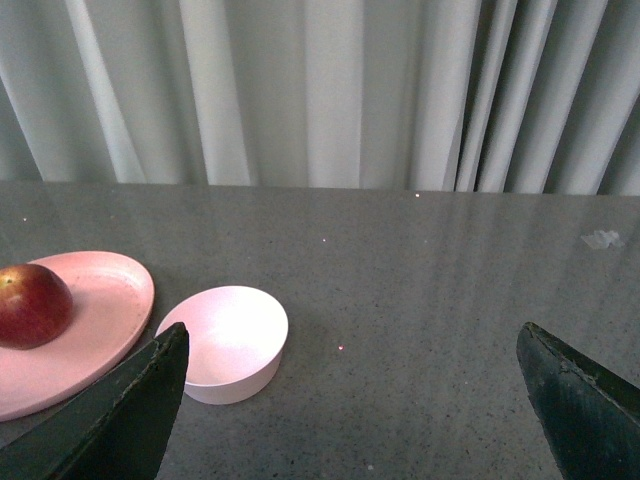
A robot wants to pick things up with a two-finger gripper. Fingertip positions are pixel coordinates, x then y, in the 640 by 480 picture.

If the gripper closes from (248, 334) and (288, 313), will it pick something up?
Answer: Yes

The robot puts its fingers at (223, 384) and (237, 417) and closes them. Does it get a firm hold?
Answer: Yes

